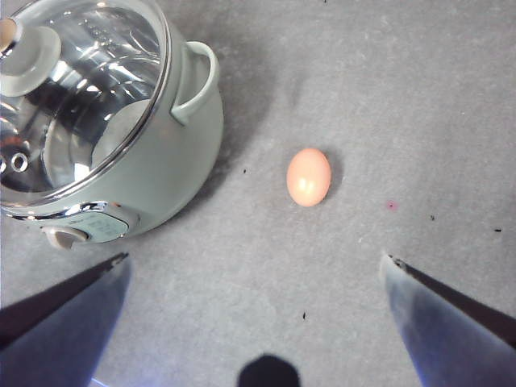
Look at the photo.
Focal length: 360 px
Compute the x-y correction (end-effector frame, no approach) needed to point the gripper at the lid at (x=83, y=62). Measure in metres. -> left by 0.198; up by 0.060
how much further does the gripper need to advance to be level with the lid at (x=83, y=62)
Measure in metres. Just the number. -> 0.310
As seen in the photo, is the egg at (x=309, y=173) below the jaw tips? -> Nope
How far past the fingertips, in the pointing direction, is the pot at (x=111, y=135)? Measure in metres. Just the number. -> 0.323
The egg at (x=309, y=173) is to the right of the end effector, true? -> Yep
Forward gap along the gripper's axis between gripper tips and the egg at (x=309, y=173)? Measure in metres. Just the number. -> 0.211
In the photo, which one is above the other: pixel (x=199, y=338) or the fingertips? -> The fingertips
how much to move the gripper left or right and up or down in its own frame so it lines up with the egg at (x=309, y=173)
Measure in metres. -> right by 0.043; down by 0.035
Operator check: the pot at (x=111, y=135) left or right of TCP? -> left
